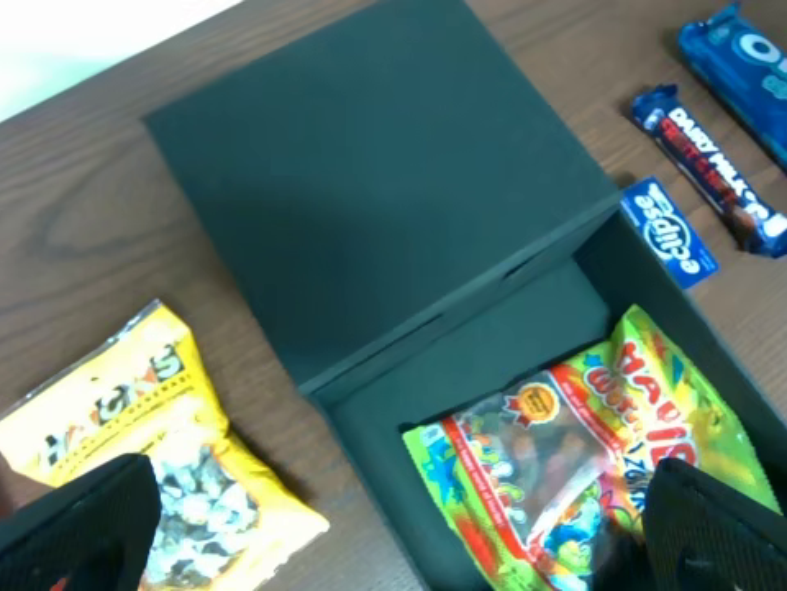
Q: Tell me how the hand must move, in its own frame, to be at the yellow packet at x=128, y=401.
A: Go 5.6 inches to the left, 4.1 inches down and 6.2 inches forward.
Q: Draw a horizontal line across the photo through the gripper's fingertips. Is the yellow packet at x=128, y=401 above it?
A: Yep.
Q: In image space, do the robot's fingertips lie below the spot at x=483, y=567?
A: Nope.
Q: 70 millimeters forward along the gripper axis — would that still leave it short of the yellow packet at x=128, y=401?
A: yep
